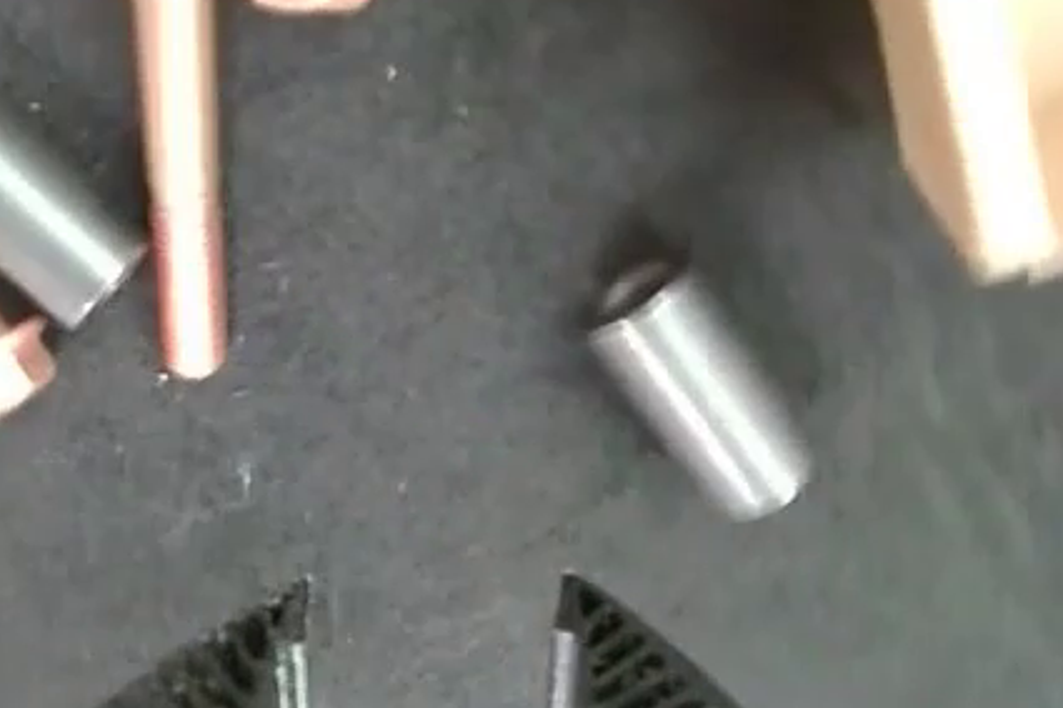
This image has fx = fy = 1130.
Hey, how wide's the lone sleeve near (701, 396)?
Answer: 1.9cm
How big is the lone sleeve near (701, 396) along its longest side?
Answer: 4.7cm
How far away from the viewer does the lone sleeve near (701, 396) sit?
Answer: 17.3cm
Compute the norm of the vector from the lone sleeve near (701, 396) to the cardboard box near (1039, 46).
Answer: 6.4cm
